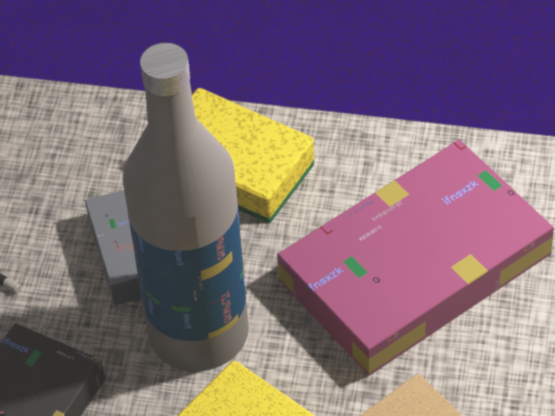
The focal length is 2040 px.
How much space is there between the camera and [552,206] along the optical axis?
1.581 metres

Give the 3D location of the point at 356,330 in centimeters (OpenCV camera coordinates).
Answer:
(5.7, 8.9, 147.5)

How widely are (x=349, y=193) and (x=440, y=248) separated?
0.365 ft

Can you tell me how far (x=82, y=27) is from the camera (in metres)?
2.989

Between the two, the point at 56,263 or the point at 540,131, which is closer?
the point at 56,263

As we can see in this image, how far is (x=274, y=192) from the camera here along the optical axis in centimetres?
156.2

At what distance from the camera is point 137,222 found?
4.525 feet

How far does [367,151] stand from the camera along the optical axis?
1.622 metres

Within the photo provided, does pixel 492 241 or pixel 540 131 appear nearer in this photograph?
pixel 492 241

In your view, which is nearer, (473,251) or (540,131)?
(473,251)

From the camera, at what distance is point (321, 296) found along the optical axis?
4.903 ft

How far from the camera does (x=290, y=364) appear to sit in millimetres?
1502

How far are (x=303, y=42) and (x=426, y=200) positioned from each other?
1429 mm

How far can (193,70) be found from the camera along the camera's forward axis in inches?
115.30

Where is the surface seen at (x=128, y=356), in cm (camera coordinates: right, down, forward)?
(-11.0, 11.0, 151.2)

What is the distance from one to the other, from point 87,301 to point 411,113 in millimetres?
1375

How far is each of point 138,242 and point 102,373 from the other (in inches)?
5.38

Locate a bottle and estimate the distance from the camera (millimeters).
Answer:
(185, 224), 1360 millimeters
